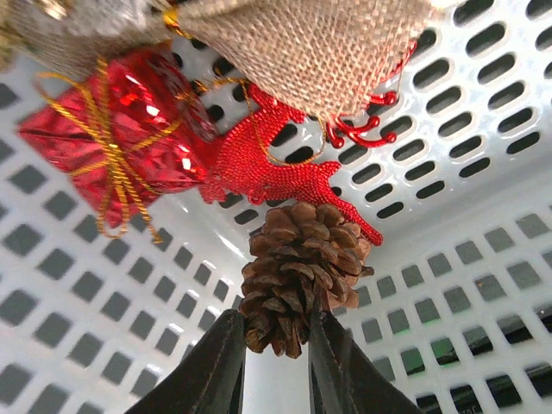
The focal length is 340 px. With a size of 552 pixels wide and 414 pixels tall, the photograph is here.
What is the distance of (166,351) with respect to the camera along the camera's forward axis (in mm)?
110

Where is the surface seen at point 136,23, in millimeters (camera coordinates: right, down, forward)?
(-33, -43, 78)

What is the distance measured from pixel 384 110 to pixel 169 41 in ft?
0.221

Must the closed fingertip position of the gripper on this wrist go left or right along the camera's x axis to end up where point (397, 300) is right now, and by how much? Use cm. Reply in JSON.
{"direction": "right", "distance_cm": 4.3}

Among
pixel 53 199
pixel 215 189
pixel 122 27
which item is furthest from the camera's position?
pixel 215 189

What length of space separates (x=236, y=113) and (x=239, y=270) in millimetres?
65

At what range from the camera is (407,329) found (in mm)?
115

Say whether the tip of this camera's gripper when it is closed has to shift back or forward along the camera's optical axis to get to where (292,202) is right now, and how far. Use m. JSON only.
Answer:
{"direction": "forward", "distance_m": 0.032}

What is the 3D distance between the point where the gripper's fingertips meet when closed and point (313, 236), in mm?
29

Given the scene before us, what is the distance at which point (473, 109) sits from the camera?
104 mm

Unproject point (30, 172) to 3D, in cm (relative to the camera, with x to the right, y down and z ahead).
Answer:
(-7.0, -1.1, 9.5)

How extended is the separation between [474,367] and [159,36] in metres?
0.126

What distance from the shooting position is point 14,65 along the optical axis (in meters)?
0.095

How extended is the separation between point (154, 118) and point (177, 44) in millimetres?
35

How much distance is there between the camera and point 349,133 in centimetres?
10.6

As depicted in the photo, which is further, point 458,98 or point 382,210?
point 382,210

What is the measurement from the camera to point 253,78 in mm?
90

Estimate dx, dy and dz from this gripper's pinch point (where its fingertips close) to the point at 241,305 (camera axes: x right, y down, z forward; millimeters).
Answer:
(-12, -4, 8)

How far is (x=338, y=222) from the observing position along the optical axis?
0.385 feet

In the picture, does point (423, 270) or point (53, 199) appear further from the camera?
point (423, 270)

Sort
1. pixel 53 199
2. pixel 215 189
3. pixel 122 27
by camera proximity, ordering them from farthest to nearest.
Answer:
pixel 215 189 > pixel 53 199 > pixel 122 27

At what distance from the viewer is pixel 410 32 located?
0.084 meters

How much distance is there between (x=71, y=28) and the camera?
7.7 centimetres

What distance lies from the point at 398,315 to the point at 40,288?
0.365 ft

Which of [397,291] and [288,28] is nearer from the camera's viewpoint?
[288,28]

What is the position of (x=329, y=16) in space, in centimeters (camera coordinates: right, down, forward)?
(1.3, -4.8, 8.3)

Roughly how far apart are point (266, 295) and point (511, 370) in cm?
7.2
